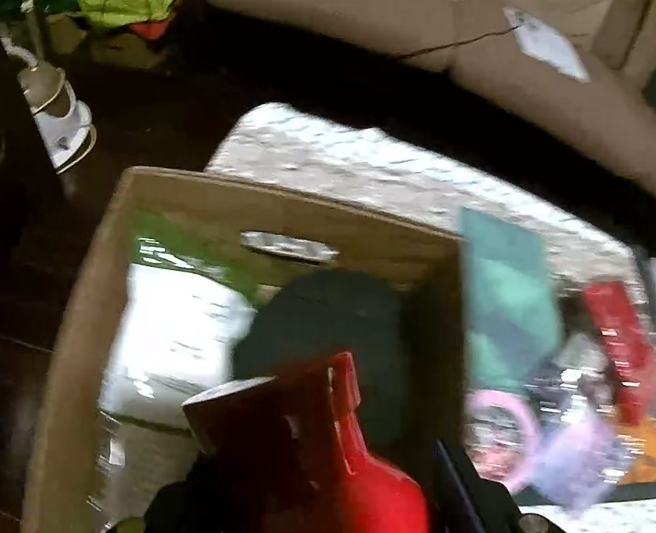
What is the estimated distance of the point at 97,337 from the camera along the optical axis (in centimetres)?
25.0

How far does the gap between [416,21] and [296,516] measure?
1.002m

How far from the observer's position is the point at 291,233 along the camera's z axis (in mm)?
321

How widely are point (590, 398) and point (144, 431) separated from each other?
0.452 m

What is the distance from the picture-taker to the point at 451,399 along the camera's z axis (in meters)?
0.264

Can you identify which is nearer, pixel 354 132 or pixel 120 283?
pixel 120 283

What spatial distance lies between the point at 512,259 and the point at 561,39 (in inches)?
37.43

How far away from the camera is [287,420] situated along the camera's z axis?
79 millimetres

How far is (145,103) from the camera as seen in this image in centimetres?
104.6

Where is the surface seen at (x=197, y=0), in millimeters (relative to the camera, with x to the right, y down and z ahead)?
(-321, -692, 852)

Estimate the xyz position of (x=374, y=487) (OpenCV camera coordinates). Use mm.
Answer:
(10, 49, 82)

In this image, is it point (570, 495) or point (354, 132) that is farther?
point (354, 132)

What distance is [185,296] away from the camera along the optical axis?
29.6cm

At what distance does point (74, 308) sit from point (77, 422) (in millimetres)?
75

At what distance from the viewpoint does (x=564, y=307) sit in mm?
492

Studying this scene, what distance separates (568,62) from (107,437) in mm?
1233

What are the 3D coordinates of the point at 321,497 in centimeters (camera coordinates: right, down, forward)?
(-0.1, 4.9, 7.8)

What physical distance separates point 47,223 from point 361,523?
102.1cm

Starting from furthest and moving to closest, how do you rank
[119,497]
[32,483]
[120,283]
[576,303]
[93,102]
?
[93,102] > [576,303] > [120,283] > [119,497] > [32,483]

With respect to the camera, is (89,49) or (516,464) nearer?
(516,464)

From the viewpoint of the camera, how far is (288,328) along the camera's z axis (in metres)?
0.286

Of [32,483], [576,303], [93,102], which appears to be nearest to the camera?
[32,483]

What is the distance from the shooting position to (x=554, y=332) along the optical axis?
0.469 m
